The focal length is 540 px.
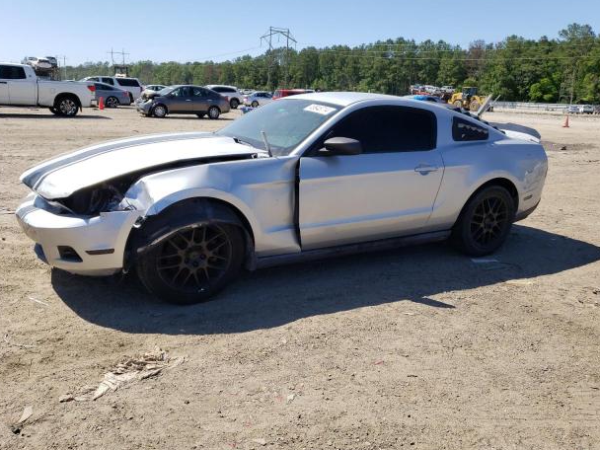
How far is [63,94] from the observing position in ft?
65.5

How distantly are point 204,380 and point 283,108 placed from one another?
2824 mm

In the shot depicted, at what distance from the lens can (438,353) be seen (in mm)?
3516

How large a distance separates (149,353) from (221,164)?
1457mm

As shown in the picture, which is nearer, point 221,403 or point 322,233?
point 221,403

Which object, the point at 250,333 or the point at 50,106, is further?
the point at 50,106

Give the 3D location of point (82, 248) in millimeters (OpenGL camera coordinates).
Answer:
(-1489, -159, -3686)

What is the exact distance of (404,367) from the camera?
332 centimetres

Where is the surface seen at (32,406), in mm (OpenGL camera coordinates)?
(-1374, -929, -2768)

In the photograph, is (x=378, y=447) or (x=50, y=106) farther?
(x=50, y=106)

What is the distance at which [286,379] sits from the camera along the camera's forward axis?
10.3 ft

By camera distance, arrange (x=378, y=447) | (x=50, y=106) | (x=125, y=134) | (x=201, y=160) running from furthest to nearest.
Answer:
(x=50, y=106) → (x=125, y=134) → (x=201, y=160) → (x=378, y=447)

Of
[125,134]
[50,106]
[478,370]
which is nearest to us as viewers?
[478,370]

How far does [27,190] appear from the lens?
732 cm

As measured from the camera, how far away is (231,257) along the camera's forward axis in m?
4.06

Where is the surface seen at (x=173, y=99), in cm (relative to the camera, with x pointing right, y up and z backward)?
(-579, 575, -2455)

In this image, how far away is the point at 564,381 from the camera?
3.27 meters

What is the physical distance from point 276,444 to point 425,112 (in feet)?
11.5

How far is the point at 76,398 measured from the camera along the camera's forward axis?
2.86 metres

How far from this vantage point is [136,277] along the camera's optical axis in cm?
446

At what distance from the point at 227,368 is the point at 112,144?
7.97 feet

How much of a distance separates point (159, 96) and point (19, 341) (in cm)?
2243

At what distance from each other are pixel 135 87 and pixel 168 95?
41.1 feet
